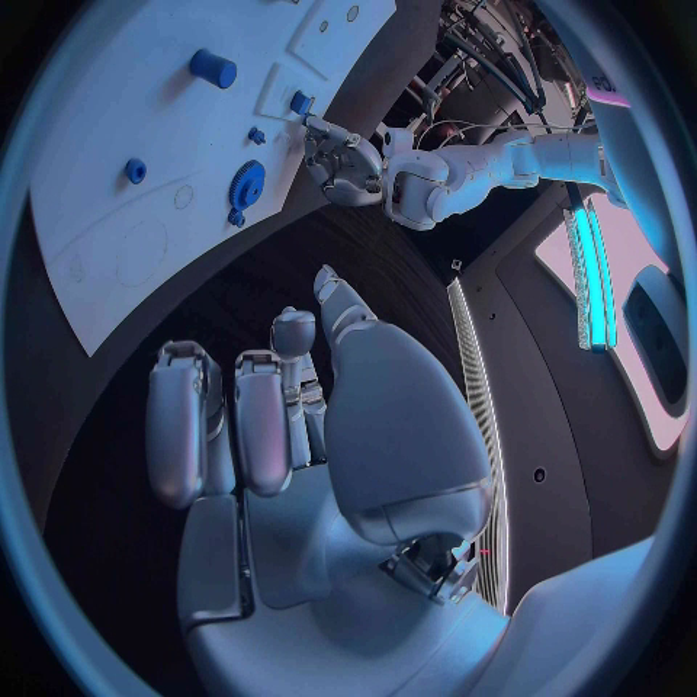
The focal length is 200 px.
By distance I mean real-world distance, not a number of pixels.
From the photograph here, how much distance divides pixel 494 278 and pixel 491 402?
139.3 centimetres

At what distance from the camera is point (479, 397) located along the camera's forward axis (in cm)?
147.1

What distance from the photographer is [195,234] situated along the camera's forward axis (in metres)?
0.187

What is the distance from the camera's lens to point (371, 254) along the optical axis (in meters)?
1.629

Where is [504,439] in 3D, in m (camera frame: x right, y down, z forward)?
(1.205, 0.546, 1.105)

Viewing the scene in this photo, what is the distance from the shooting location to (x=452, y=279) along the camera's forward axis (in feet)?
8.870

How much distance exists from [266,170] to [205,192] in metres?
0.114

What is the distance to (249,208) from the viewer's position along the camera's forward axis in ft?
0.867

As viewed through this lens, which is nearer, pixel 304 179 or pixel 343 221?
pixel 304 179

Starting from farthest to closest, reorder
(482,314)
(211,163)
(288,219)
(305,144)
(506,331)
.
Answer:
(482,314) → (506,331) → (288,219) → (305,144) → (211,163)

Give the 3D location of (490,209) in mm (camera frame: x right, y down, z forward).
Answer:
(2116, -1591, 2079)

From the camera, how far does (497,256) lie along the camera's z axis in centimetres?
206.4

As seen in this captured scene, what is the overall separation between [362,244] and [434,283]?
142.2cm

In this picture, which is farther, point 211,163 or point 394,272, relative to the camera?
point 394,272

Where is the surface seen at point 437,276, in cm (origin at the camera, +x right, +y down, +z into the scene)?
(147.5, -88.8, 276.2)

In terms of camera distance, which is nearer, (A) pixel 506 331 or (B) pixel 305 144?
(B) pixel 305 144

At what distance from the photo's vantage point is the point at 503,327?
156.7 centimetres

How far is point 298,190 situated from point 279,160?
16.7 centimetres

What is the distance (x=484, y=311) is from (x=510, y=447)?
1.321 m

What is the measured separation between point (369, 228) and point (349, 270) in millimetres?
826

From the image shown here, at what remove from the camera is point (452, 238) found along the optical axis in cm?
245.0

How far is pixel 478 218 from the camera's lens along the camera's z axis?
2198 mm

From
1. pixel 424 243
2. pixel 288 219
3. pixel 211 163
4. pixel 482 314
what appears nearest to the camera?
pixel 211 163
